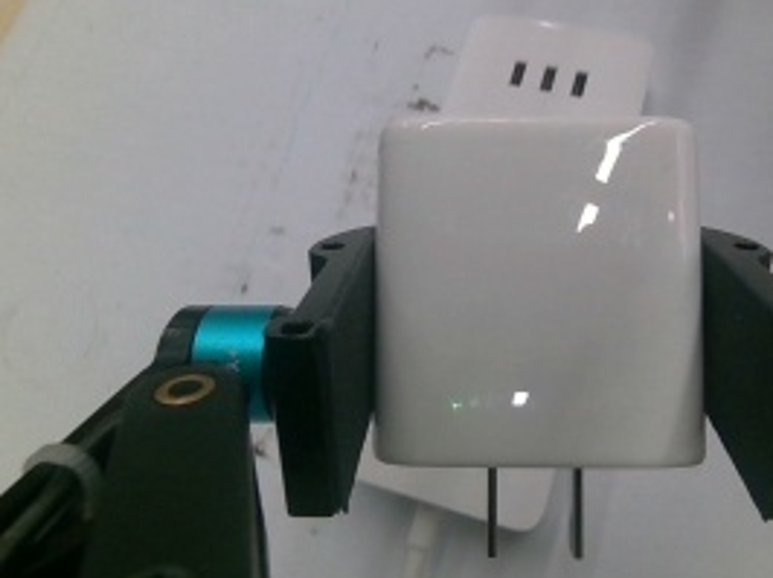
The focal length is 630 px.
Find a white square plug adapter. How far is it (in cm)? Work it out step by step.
Position in the image: (539, 204)
Edge pixels: (379, 242), (698, 242)
Apparent size = 698 − 379 = 319 px
Actual size ≈ 4.8 cm
Distance from the camera = focal length × actual size ÷ apparent size = 630 × 4.8 ÷ 319 = 9.5 cm
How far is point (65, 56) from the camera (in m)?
0.368
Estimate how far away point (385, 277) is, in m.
0.096
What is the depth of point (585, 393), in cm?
9.2
